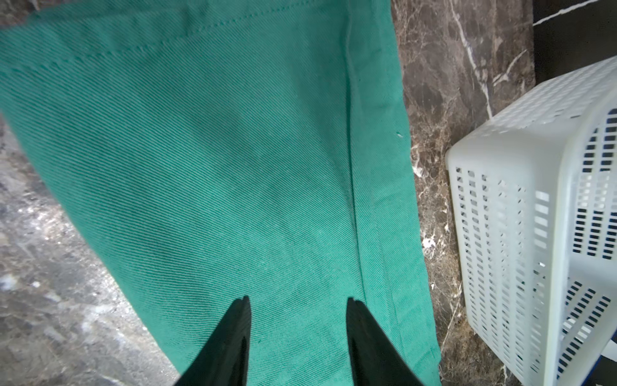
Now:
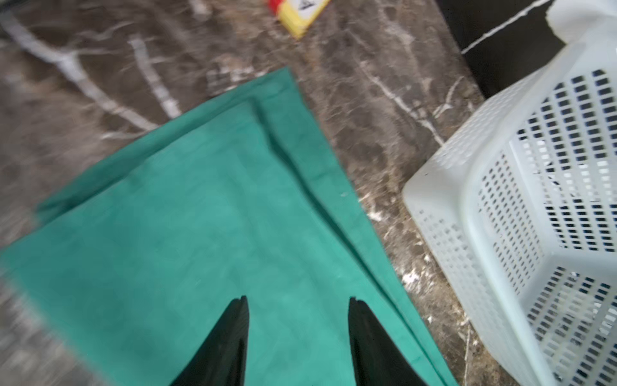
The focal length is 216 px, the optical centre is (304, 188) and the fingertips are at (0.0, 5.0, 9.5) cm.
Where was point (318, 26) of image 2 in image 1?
out of view
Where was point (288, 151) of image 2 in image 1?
[357, 63]
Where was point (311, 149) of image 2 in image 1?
[383, 71]
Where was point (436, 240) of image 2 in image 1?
[463, 209]
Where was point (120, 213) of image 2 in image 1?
[163, 59]
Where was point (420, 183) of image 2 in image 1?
[476, 144]
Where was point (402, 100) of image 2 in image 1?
[472, 53]
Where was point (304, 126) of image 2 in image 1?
[385, 39]
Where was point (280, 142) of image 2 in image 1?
[351, 48]
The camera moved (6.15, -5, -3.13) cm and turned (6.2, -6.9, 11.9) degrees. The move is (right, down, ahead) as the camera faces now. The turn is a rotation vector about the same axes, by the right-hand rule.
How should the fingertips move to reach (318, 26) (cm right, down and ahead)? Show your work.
In image 1: out of view, so can't triangulate
Depth by eye ≈ 21.6 cm
Right of the camera ≈ 1.4 cm
Down from the camera ≈ -15.2 cm
Offset = (right, down, depth) − fingertips = (1.4, -15.2, 21.6) − (0.0, 5.0, 9.5) = (1.4, -20.2, 12.1) cm
Between the fingers? no
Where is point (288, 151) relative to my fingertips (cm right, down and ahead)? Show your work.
In image 1: (357, 63)
Lens distortion: small
Corrected for the turn = (357, 63) rotated by (-6.2, 6.9, -11.9) degrees = (357, 79)
Disparity in y = 79 − 151 = -72 px
Pixels from centre = 79 − 188 = -109 px
Depth = (focal length × move down − pixels from centre × move ahead) / disparity = (216 × (-5) − (-109) × (-3.13)) / (-72) = (-1080 − 341.17) / (-72) = -1421.17 / (-72) = 19.7 cm
Right of the camera ≈ -1.5 cm
Down from the camera ≈ -3.1 cm
Offset = (right, down, depth) − fingertips = (-1.5, -3.1, 19.7) − (0.0, 5.0, 9.5) = (-1.5, -8.1, 10.2) cm
Between the fingers? no
